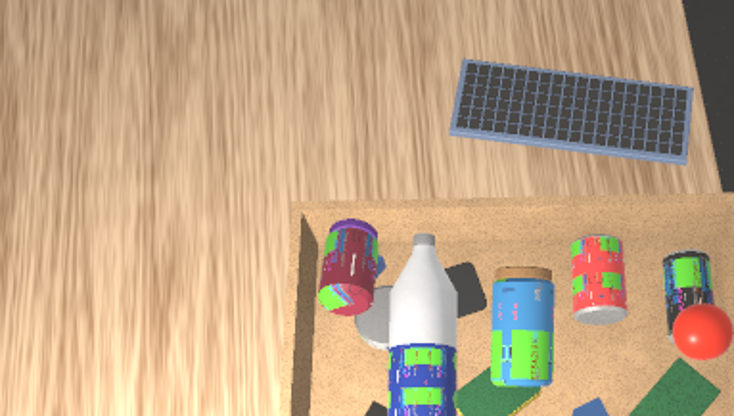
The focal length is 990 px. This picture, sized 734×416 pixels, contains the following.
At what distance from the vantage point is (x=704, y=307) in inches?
47.07

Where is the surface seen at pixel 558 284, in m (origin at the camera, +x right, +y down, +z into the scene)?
(0.270, 0.108, 1.375)

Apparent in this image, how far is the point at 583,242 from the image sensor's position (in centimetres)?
132.4

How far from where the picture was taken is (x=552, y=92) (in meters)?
1.487

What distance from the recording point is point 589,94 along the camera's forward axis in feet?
4.849

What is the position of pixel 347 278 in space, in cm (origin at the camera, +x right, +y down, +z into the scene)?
(-2.4, 9.1, 128.2)

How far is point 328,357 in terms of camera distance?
4.525 feet

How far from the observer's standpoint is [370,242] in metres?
1.334

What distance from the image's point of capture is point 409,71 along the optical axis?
1.555m

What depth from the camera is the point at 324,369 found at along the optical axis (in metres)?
1.373

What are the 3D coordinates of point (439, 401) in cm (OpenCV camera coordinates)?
(8.9, 24.1, 121.8)

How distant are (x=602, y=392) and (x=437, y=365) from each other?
0.808ft

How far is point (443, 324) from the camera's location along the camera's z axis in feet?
4.114
